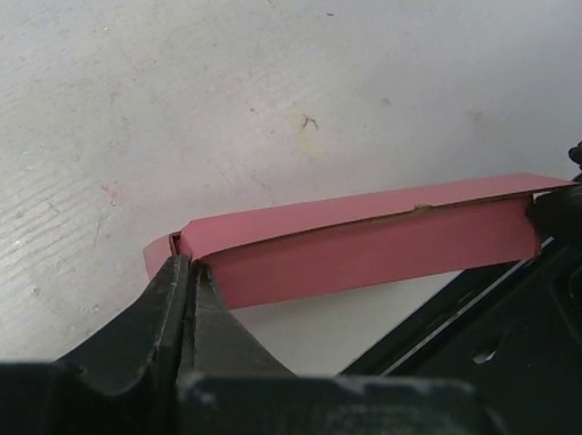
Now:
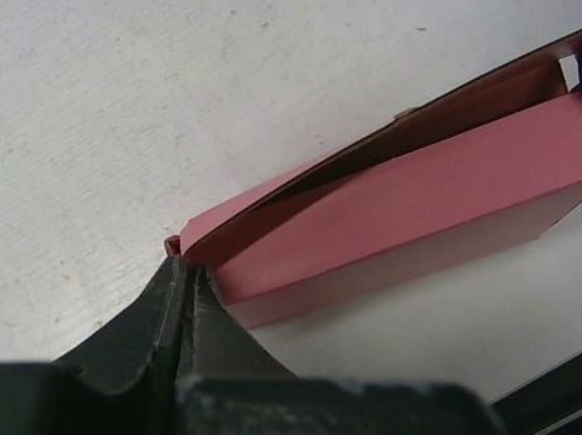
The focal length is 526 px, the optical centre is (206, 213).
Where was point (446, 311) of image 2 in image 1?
hidden
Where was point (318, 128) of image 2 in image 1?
[249, 95]
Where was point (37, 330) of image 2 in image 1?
out of view
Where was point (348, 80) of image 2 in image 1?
[272, 53]
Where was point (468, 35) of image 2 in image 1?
[365, 25]
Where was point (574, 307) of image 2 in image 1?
hidden
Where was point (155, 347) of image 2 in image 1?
on the gripper
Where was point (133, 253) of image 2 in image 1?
[71, 215]
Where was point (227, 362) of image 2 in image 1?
on the gripper
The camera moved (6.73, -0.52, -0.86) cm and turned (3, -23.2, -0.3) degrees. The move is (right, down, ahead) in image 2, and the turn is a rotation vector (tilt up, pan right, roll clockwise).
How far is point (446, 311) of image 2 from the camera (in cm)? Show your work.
In image 1: hidden, so can't triangulate
Estimated depth: about 20.5 cm
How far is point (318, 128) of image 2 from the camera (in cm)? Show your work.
In image 1: (249, 95)
Lens distortion: small
With the camera's turn undone = (249, 95) rotated by (-3, 23.2, 0.3) degrees = (483, 112)
Disparity in x = 483 - 318 = 165 px
Pixels from centre = 483 - 206 = 277 px
Depth = (focal length * move right - pixels from centre * move ahead) / disparity = (526 * 6.73 - 277 * (-0.86)) / 165 = (3539.98 - (-238.22)) / 165 = 3778.2 / 165 = 22.9 cm
